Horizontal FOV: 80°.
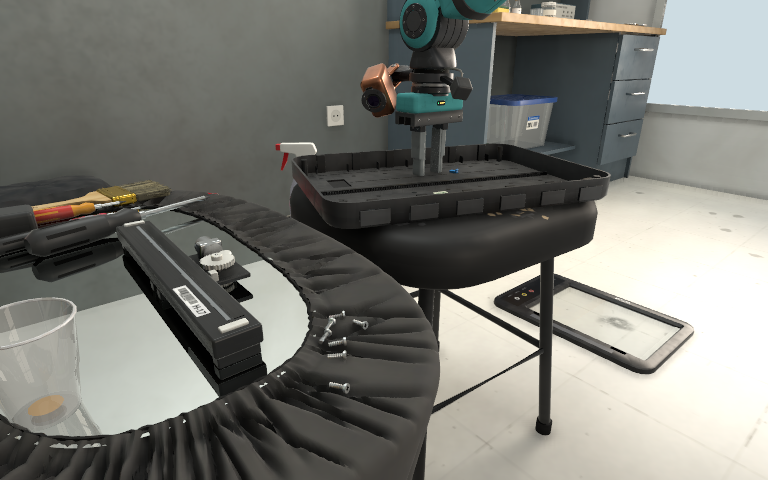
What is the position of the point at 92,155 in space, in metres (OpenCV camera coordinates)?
(-0.925, -0.268, 1.461)

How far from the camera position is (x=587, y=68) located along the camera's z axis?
2.334m

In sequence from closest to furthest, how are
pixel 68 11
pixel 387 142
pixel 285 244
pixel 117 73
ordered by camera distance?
1. pixel 285 244
2. pixel 68 11
3. pixel 117 73
4. pixel 387 142

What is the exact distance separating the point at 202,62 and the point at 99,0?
0.328 metres

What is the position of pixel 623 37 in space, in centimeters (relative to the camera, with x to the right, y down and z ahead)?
(113.5, -95.9, 218.0)

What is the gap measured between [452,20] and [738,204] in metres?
2.240

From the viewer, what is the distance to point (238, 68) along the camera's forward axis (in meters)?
1.674

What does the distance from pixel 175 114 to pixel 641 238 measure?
5.860ft

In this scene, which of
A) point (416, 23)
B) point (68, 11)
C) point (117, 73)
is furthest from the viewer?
point (117, 73)

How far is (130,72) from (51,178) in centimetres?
40.8

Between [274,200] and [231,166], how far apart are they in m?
0.234

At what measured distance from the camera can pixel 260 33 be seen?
5.540ft

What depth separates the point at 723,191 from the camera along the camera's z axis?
242.2cm

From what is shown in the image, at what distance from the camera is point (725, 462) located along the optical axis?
798 mm

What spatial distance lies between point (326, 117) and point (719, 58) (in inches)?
78.20

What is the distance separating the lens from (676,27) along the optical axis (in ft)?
7.895

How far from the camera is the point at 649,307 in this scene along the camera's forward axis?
1.297 metres

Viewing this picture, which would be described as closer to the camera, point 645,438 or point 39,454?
point 39,454

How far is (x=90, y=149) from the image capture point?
4.766 ft

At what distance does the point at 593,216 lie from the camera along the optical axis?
2.133 feet

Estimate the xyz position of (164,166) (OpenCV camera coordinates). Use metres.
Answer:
(-0.766, -0.257, 1.607)

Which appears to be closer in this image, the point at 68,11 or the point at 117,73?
the point at 68,11

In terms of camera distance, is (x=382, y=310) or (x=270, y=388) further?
(x=382, y=310)
